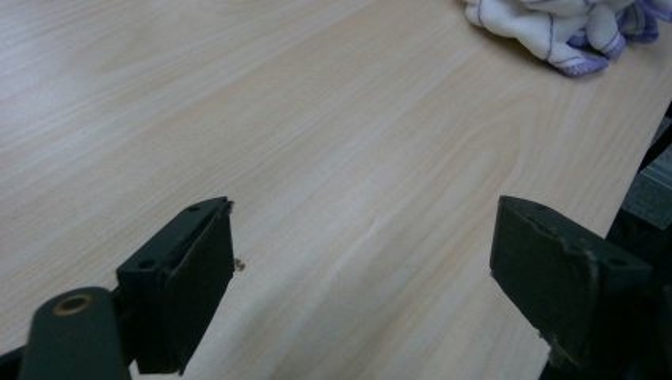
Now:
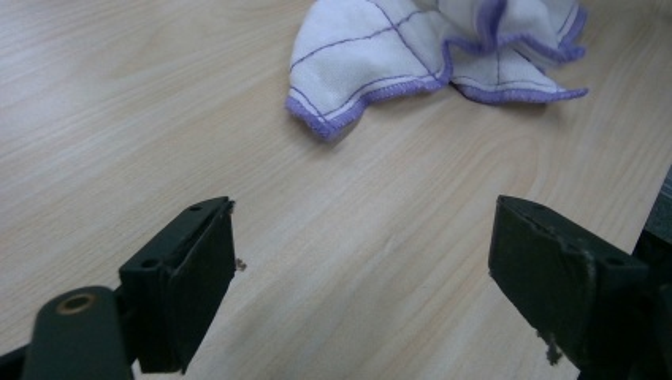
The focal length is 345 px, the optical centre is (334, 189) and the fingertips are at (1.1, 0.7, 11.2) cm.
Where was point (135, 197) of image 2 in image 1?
[127, 186]
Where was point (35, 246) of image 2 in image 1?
[30, 234]
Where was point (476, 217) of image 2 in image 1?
[458, 199]
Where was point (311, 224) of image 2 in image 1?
[297, 208]
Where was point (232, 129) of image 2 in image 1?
[220, 119]
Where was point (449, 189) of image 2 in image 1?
[432, 173]
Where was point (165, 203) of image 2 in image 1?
[156, 191]
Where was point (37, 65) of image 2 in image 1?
[27, 61]
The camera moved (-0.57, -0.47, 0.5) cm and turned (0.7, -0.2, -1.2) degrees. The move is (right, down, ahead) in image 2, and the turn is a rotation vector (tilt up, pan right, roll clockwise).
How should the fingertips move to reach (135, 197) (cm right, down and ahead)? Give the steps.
Match in image 1: (127, 186)
Lens distortion: small
Without the rotation = (127, 186) rotated by (-0.7, 0.2, 1.2) degrees = (129, 186)
Parallax in y = 186 - 197 = -11 px
Pixels from centre = 186 - 189 = -3 px
Depth = (focal length × move down - pixels from centre × move ahead) / parallax = (345 × (-0.47) - (-3) × 0.5) / (-11) = (-162.15 - (-1.5)) / (-11) = -160.65 / (-11) = 14.6 cm
Right of the camera = (x - centre x) × depth / focal length = (135 - 334) × 14.6 / 345 = -8.4 cm
Down from the camera = (y - centre y) × depth / focal length = (197 - 189) × 14.6 / 345 = 0.3 cm
Offset = (right, down, depth) - fingertips = (-8.4, 0.3, 14.6) - (1.1, 0.7, 11.2) = (-9.5, -0.4, 3.4) cm
Between the fingers? no
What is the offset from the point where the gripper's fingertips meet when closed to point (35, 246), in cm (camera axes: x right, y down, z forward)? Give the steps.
Match in image 1: (30, 234)
Lens distortion: small
Without the rotation = (30, 234) rotated by (-0.7, 0.2, 1.2) degrees = (31, 232)
Parallax in y = 232 - 246 = -14 px
Pixels from centre = 232 - 189 = 43 px
Depth = (focal length × move down - pixels from centre × move ahead) / parallax = (345 × (-0.47) - 43 × 0.5) / (-14) = (-162.15 - 21.5) / (-14) = -183.65 / (-14) = 13.1 cm
Right of the camera ≈ -11.5 cm
Down from the camera ≈ 2.2 cm
Offset = (right, down, depth) - fingertips = (-11.5, 2.2, 13.1) - (1.1, 0.7, 11.2) = (-12.6, 1.5, 1.9) cm
Between the fingers? no
